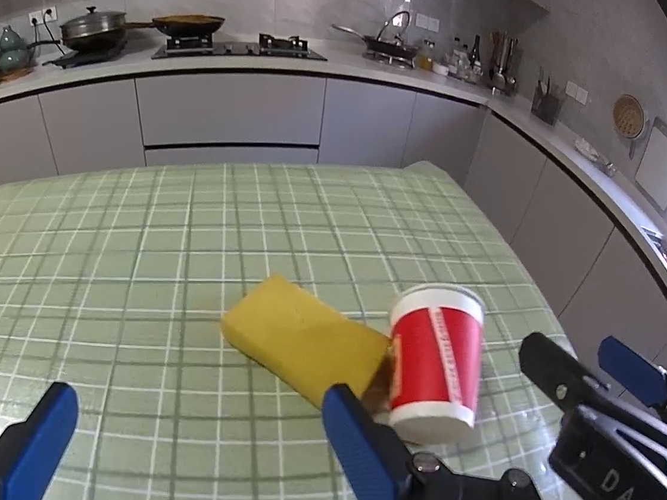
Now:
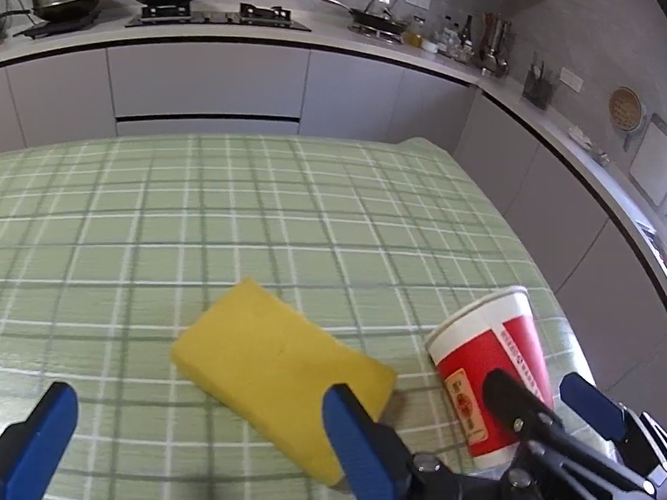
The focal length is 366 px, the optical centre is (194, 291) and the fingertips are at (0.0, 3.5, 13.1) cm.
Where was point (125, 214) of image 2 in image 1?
[176, 229]
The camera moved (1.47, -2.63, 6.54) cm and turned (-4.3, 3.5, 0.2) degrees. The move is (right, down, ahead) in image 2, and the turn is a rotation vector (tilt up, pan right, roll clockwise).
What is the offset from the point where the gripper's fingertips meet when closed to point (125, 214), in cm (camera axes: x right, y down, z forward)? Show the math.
Same point in image 1: (176, 229)
Lens distortion: small
Corrected for the turn = (176, 229) rotated by (4.3, -3.5, -0.2) degrees = (153, 200)
Disparity in x = 153 - 125 = 28 px
Pixels from centre = 153 - 194 = -41 px
Depth = (focal length · move right - pixels from centre · move ahead) / disparity = (366 · 1.47 - (-41) · 6.54) / 28 = (538.02 - (-268.14)) / 28 = 806.16 / 28 = 28.8 cm
Right of the camera ≈ -5.6 cm
Down from the camera ≈ -6.2 cm
Offset = (right, down, depth) - fingertips = (-5.6, -6.2, 28.8) - (0.0, 3.5, 13.1) = (-5.6, -9.7, 15.7) cm
Between the fingers? no
